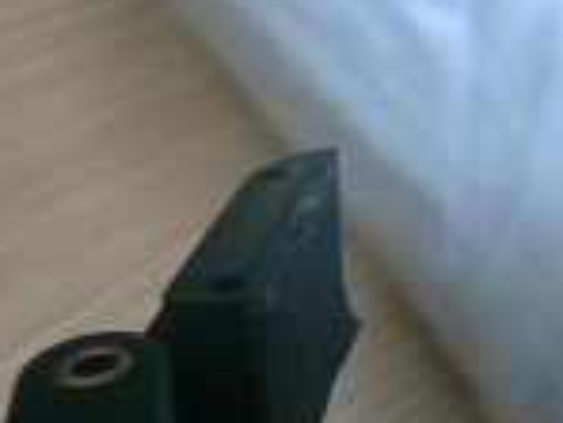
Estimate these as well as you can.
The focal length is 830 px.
### What is the distance between the camera and point (344, 47)? Use cm.
14.4cm

### Estimate how far from the lens point (302, 356) is. Use cm.
8.5cm

### Depth check: which is nearer the camera, point (70, 150) or point (439, 74)?
point (439, 74)

### Tell me if point (51, 291) is farther away than point (545, 123).
yes

### Camera distance of point (439, 104)? Use cm.
13.0cm

